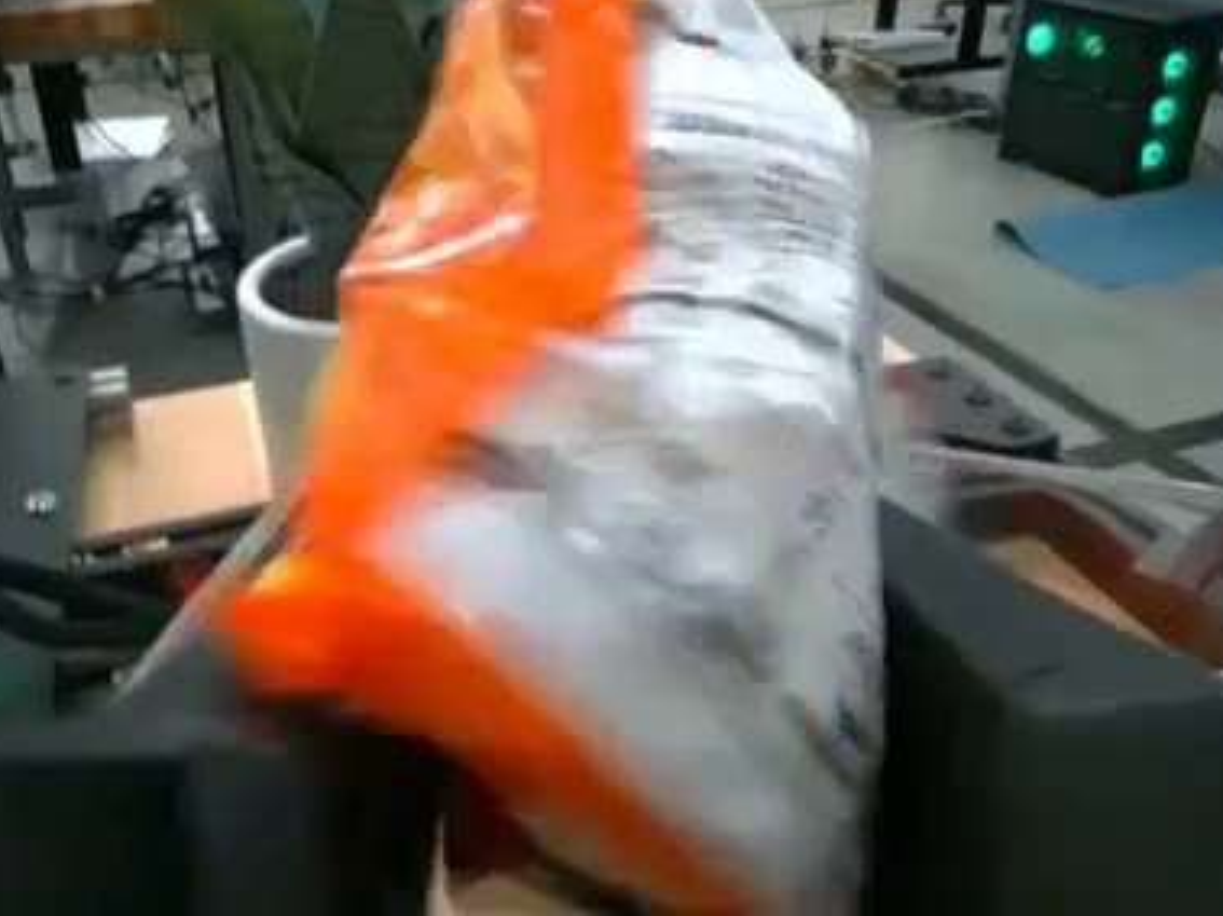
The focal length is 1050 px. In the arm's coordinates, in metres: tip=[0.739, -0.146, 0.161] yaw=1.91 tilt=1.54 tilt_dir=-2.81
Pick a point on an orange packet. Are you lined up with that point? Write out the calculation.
Orange packet: pixel (593, 367)
Going straight down, the gripper lands at: (598, 514)
Offset right in the image ≈ -0.003 m
Offset up in the image ≈ -0.031 m (as if seen from straight overhead; perspective puts the point's pixel above the landing spot)
Image right, in the arm's axes = (cos(yaw), sin(yaw)) = (cos(1.91), sin(1.91)) = (-0.333, 0.943)
Image up, in the arm's axes = (-sin(yaw), cos(yaw)) = (-0.943, -0.333)
Move = offset right × image right + offset up × image up = -0.003 × (-0.333, 0.943) + (-0.031) × (-0.943, -0.333) = (0.030, 0.007) m
Goal = tip + move = (0.739, -0.146) + (0.030, 0.007) = (0.769, -0.139) m
Length of the move = √(0.030² + 0.007²) = 0.031 m
Lined up (within 0.02 m)? 0.031 ≥ 0.02, so no
